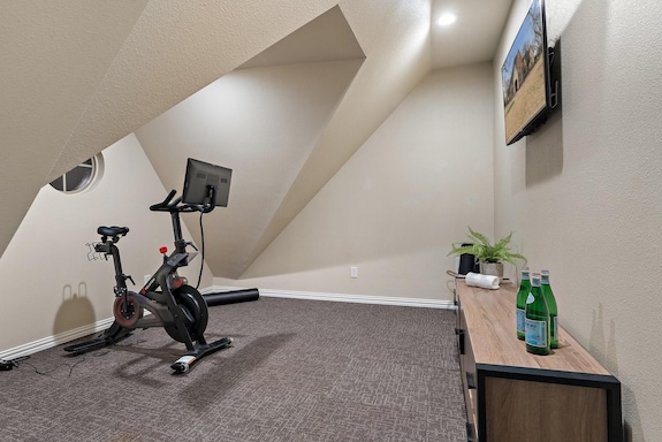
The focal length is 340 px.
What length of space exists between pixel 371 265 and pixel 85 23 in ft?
11.4

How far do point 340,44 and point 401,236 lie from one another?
2258 mm

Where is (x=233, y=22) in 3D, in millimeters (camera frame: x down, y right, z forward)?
(-915, -451, 1542)

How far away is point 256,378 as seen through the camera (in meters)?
2.21

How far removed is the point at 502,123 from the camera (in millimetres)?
3007

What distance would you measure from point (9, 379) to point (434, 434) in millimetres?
2705

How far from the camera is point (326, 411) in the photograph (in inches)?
71.9

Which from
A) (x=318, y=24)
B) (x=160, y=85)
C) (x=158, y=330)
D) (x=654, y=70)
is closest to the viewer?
(x=654, y=70)

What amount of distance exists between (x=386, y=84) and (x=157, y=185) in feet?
9.00

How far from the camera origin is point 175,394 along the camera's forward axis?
2.02 metres

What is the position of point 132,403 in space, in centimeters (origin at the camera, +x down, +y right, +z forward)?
(104, -113, 193)

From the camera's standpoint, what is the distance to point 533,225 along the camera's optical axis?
202 centimetres

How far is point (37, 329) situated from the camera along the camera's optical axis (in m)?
2.74

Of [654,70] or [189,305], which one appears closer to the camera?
[654,70]

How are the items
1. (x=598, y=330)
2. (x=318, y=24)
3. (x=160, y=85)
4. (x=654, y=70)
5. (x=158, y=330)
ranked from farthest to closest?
(x=158, y=330) > (x=318, y=24) > (x=160, y=85) > (x=598, y=330) > (x=654, y=70)

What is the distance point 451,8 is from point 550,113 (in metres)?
1.62

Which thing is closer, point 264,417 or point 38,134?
point 38,134

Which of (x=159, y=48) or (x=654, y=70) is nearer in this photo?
(x=654, y=70)

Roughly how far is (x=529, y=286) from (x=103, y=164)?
3.65 m

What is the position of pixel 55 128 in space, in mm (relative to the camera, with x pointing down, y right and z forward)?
(-367, -1087, 1328)

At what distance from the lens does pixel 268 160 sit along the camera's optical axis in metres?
3.34

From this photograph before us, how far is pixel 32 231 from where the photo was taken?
2.71 m

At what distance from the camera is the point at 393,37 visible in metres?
2.62
